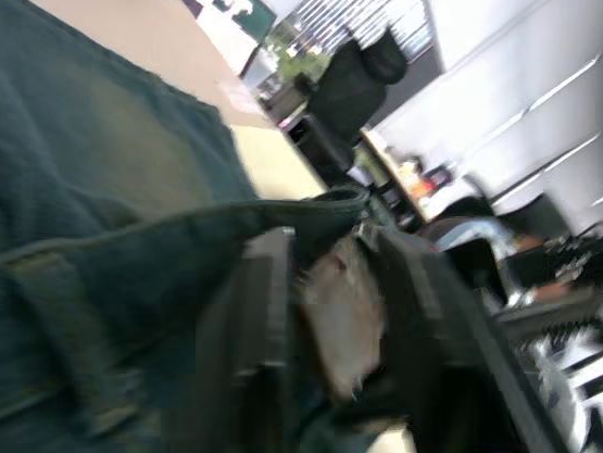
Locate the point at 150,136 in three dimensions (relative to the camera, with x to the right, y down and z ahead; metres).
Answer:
(-0.106, -0.064, 0.297)

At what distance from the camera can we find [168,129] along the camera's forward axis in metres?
0.326

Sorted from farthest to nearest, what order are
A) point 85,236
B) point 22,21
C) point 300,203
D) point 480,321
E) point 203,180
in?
point 203,180 → point 22,21 → point 85,236 → point 300,203 → point 480,321

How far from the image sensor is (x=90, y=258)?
147mm

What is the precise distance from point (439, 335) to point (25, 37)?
0.275 m

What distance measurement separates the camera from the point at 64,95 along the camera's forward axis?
9.28 inches

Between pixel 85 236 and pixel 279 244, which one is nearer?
pixel 279 244

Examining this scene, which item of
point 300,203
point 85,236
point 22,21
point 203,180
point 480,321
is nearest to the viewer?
point 480,321

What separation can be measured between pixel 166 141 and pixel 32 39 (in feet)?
0.335

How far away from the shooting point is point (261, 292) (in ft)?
0.237

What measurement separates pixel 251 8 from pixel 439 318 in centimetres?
96.3

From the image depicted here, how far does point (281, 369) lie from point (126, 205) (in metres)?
0.183

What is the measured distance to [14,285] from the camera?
13.3cm

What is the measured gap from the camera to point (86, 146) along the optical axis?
0.732ft

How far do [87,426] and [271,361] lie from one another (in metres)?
0.097

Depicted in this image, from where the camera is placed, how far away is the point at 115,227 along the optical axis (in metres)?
0.202

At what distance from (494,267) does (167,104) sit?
0.900 feet

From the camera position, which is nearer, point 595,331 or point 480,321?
point 480,321

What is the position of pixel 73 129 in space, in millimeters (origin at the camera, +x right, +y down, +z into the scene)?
(-121, -51, 222)

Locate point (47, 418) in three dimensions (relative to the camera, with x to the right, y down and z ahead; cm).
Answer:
(-7.3, 5.5, 12.2)

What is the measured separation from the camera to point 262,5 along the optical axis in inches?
36.18

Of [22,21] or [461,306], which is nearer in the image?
[461,306]

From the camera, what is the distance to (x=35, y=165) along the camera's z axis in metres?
0.177
